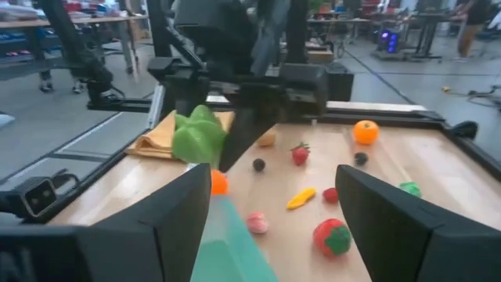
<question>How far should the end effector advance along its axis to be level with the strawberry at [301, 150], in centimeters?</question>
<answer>36.4cm ahead.</answer>
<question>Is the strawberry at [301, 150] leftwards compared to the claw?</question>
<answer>No</answer>
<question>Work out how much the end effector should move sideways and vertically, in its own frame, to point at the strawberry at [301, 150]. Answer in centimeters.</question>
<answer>It's 9.1cm right and 14.1cm down.</answer>
